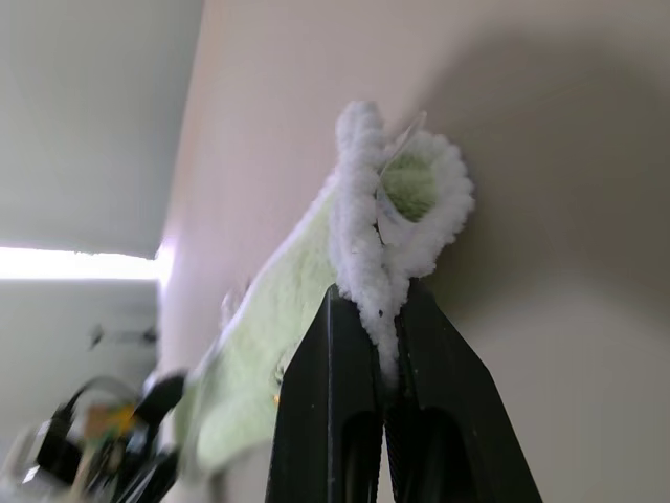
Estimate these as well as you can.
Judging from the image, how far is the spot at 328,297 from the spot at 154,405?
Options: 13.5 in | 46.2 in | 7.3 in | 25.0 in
13.5 in

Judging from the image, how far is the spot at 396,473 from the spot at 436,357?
0.8 in.

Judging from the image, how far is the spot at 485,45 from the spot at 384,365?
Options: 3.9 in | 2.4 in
3.9 in

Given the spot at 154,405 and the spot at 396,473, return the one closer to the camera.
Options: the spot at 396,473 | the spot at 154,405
the spot at 396,473

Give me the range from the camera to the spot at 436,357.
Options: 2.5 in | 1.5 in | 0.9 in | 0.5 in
2.5 in

